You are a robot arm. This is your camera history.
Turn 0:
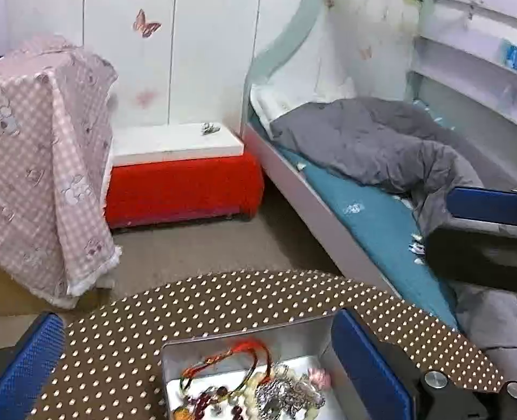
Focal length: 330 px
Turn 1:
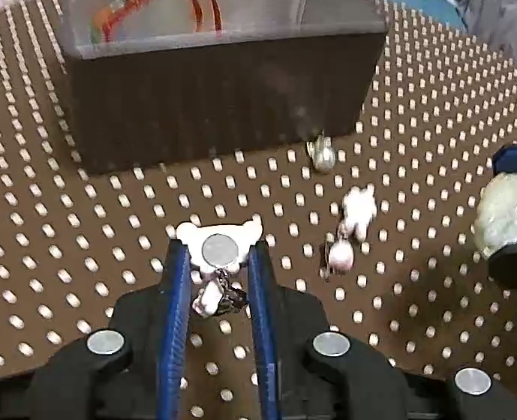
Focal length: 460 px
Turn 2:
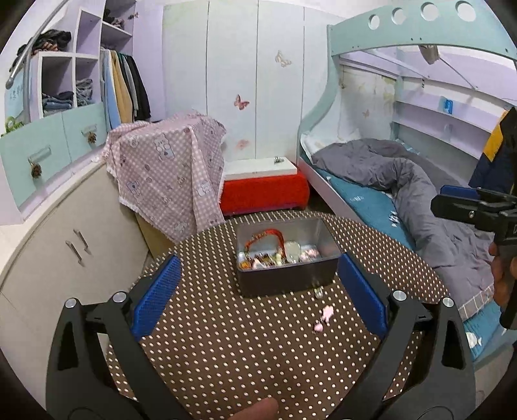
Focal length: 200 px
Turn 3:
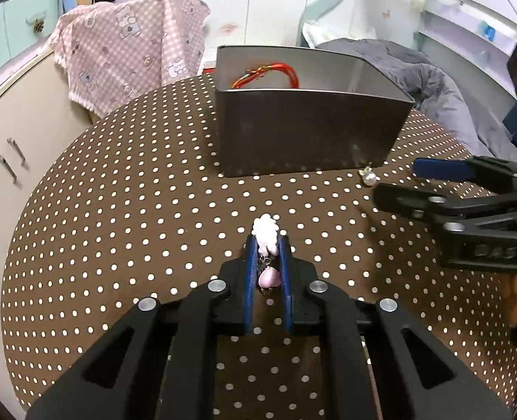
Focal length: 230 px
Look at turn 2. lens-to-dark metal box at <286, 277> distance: 25 cm
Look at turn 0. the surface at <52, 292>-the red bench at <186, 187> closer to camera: the surface at <52, 292>
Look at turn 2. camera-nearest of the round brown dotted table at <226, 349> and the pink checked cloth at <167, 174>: the round brown dotted table
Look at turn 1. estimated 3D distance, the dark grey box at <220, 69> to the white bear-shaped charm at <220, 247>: 8 cm
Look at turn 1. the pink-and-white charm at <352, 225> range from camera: 20 cm
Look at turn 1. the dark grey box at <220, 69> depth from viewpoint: 18 cm
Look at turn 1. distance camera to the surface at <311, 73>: 20 cm
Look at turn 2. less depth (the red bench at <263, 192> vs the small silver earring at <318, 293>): the small silver earring
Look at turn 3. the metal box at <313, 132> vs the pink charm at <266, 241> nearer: the pink charm
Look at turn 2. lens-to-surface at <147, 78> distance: 112 cm
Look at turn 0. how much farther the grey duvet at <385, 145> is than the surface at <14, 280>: 38 cm
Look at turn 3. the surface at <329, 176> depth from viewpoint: 17 cm
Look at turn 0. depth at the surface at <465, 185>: 86 cm
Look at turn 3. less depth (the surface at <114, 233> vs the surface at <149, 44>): the surface at <114, 233>
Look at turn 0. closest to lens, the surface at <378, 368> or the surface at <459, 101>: the surface at <378, 368>
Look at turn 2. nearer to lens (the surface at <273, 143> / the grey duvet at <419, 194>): the grey duvet at <419, 194>
